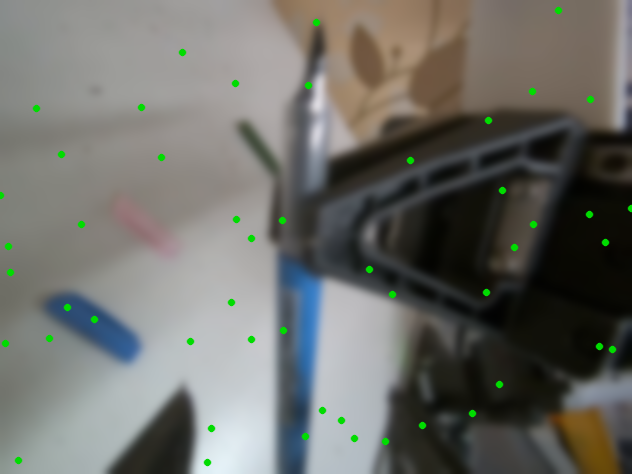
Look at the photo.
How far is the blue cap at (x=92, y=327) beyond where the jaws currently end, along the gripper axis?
0.078 metres
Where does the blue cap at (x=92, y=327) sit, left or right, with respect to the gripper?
Left
